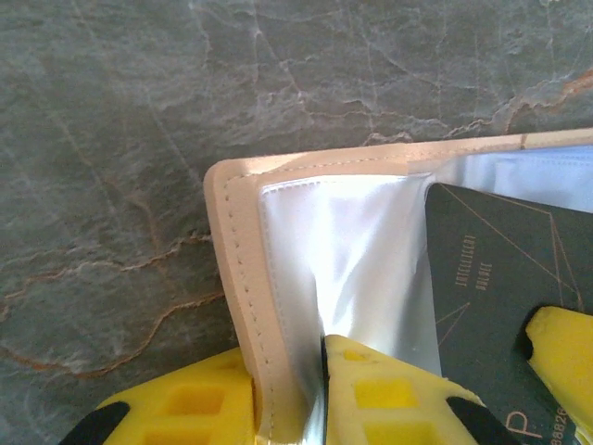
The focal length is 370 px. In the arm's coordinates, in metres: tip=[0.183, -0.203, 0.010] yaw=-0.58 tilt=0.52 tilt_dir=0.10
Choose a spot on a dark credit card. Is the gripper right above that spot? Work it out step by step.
Dark credit card: pixel (504, 278)
Going straight down, the gripper lands at: (296, 358)
Offset right in the image ≈ 0.060 m
Offset up in the image ≈ 0.016 m
Image right, in the arm's axes = (cos(yaw), sin(yaw)) = (cos(-0.58), sin(-0.58)) = (0.836, -0.548)
Image up, in the arm's axes = (-sin(yaw), cos(yaw)) = (0.548, 0.836)
Move = offset right * image right + offset up * image up = 0.060 * (0.836, -0.548) + 0.016 * (0.548, 0.836) = (0.059, -0.020) m
Target = tip + move = (0.183, -0.203) + (0.059, -0.020) = (0.242, -0.223) m
Distance to move = sqrt(0.059^2 + (-0.020)^2) = 0.062 m
Lined up (within 0.02 m)? 0.062 >= 0.02, so no
